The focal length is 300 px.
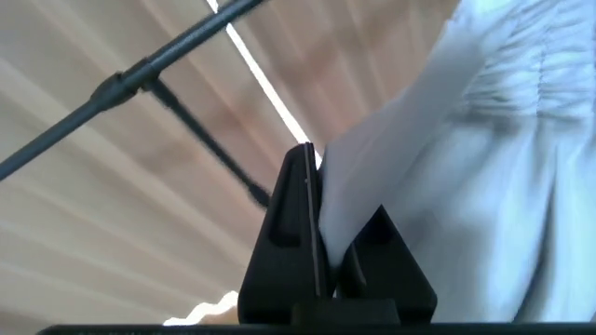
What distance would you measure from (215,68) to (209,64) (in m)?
0.015

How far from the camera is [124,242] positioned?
913mm

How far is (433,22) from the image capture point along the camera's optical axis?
0.720 meters

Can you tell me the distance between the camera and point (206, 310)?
1371 mm

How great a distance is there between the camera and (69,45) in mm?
562

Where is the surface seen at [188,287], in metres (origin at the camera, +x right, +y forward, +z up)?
(-0.403, 1.184, -0.480)

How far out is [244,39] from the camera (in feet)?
2.015

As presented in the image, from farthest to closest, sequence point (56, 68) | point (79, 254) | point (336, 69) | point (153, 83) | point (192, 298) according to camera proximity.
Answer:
point (192, 298)
point (79, 254)
point (336, 69)
point (56, 68)
point (153, 83)

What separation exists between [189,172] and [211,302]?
79.5 cm

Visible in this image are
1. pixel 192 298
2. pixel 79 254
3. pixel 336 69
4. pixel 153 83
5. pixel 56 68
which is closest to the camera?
pixel 153 83

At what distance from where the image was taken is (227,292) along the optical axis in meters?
1.296

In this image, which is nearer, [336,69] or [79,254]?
[336,69]

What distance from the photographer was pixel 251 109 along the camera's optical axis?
743 mm

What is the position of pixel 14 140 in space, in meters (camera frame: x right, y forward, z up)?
(-0.599, 0.656, 0.052)

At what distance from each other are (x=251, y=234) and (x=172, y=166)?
0.407 m

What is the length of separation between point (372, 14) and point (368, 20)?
0.015 meters

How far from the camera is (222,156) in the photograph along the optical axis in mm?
448

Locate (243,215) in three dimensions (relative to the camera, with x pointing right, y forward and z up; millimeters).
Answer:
(-155, 980, -162)

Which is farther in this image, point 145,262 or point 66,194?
point 145,262

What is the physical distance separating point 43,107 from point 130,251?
1.682ft

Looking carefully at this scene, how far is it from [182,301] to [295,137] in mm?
919

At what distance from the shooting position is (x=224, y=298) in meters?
1.328

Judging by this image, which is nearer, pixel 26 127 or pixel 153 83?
pixel 153 83
